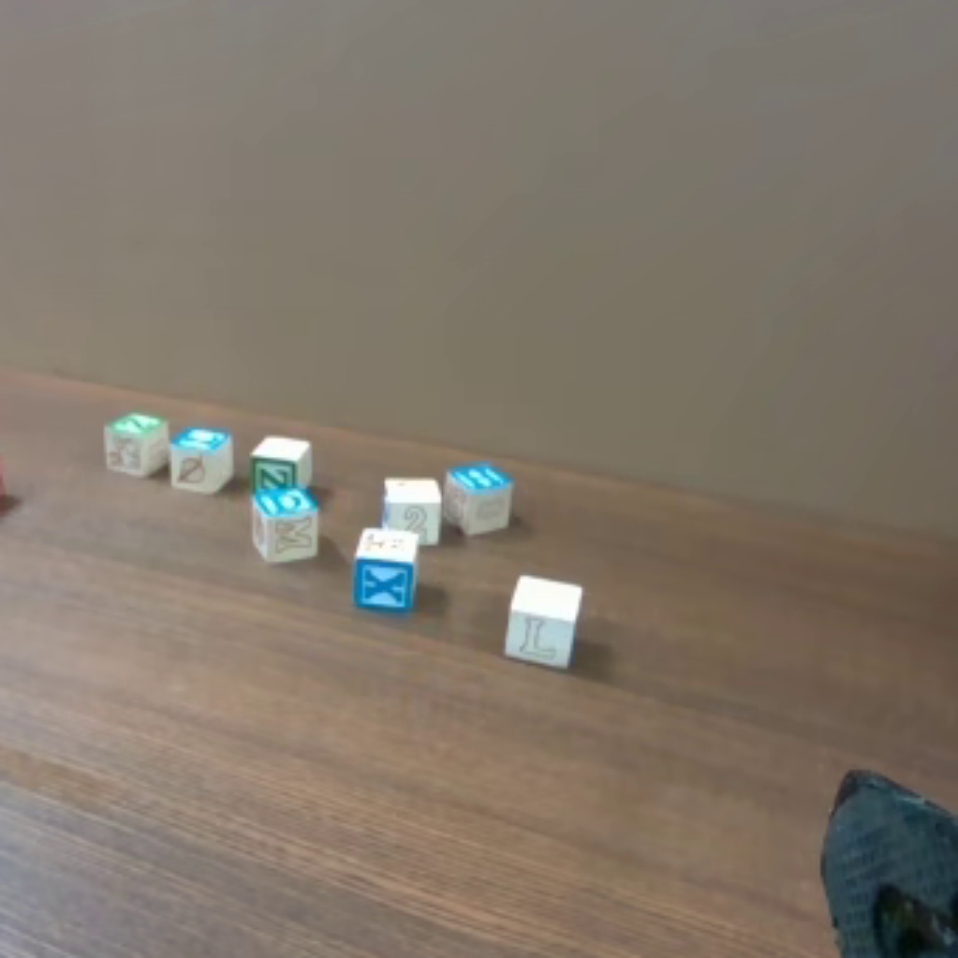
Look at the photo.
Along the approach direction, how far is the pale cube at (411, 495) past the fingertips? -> Approx. 401 mm
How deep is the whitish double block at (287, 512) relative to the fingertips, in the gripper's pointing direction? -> Approx. 369 mm
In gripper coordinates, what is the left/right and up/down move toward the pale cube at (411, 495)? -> Right: 11 mm, down: 154 mm
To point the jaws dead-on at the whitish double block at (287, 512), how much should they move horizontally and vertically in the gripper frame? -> Left: 56 mm, down: 149 mm
